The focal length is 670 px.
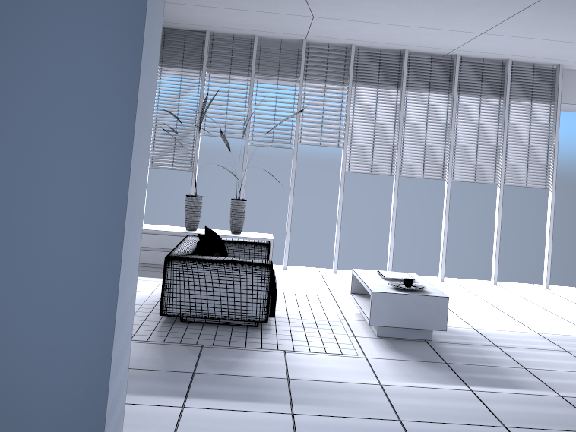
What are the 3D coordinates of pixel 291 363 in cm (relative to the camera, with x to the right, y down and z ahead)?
(3, 101, 483)

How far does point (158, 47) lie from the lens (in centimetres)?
255

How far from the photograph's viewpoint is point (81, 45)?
8.47 feet

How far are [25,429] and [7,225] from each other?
30.3 inches

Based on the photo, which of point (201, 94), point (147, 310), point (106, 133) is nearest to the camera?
point (106, 133)

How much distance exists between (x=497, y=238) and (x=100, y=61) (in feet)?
24.3

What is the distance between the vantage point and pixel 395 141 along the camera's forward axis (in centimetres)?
899

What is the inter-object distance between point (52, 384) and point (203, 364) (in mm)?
2034

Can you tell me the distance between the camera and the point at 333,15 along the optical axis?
282 inches

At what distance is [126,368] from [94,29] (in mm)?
1305

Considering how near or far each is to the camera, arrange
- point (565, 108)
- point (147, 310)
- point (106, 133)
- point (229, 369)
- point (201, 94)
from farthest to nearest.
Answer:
point (565, 108)
point (201, 94)
point (147, 310)
point (229, 369)
point (106, 133)

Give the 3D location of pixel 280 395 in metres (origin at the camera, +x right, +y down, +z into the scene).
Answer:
(-0.04, 1.06, 4.17)

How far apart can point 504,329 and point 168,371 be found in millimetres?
3447

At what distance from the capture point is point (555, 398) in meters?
4.51

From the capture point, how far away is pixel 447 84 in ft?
29.4

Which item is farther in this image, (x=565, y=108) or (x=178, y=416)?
(x=565, y=108)

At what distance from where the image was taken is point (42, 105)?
2.59 metres

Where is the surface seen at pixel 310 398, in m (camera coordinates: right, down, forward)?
(0.14, 1.07, 4.16)

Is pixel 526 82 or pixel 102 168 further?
pixel 526 82

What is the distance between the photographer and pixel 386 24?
739 centimetres

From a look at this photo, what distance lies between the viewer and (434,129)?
9.01m

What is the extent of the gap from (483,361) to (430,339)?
0.61 meters
